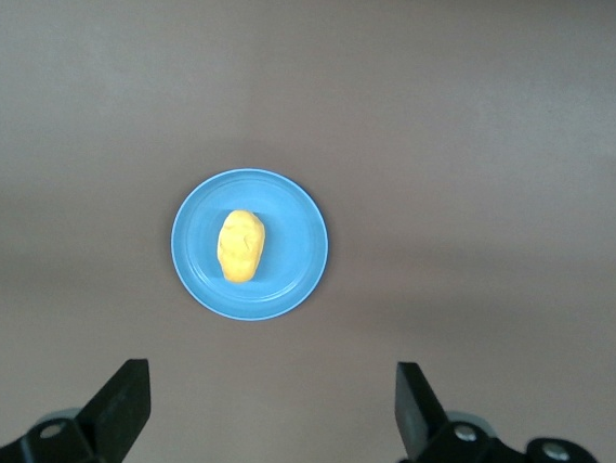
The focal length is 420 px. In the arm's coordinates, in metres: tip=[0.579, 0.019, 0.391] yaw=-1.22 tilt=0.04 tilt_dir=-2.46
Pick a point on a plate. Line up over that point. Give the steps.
Plate: pixel (293, 229)
Where the gripper would land: (289, 220)
Offset right in the image ≈ 0.005 m
Offset up in the image ≈ -0.012 m
Image right, in the arm's axes = (cos(yaw), sin(yaw)) = (cos(-1.22), sin(-1.22)) = (0.344, -0.939)
Image up, in the arm's axes = (-sin(yaw), cos(yaw)) = (0.939, 0.344)
Move = offset right × image right + offset up × image up = 0.005 × (0.344, -0.939) + (-0.012) × (0.939, 0.344) = (-0.010, -0.009) m
Target = tip + move = (0.579, 0.019) + (-0.010, -0.009) = (0.569, 0.010) m
Distance to move = √((-0.010)² + (-0.009)²) = 0.013 m
Already lined up (within 0.02 m)? 0.013 < 0.02, so yes
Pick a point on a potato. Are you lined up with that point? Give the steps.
Potato: pixel (241, 245)
Where the gripper would land: (289, 220)
Offset right in the image ≈ -0.056 m
Offset up in the image ≈ -0.021 m
Image right, in the arm's axes = (cos(yaw), sin(yaw)) = (cos(-1.22), sin(-1.22)) = (0.344, -0.939)
Image up, in the arm's axes = (-sin(yaw), cos(yaw)) = (0.939, 0.344)
Move = offset right × image right + offset up × image up = -0.056 × (0.344, -0.939) + (-0.021) × (0.939, 0.344) = (-0.039, 0.045) m
Target = tip + move = (0.579, 0.019) + (-0.039, 0.045) = (0.540, 0.064) m
Distance to move = √((-0.039)² + 0.045²) = 0.060 m
Lined up (within 0.02 m)? 0.060 ≥ 0.02, so no
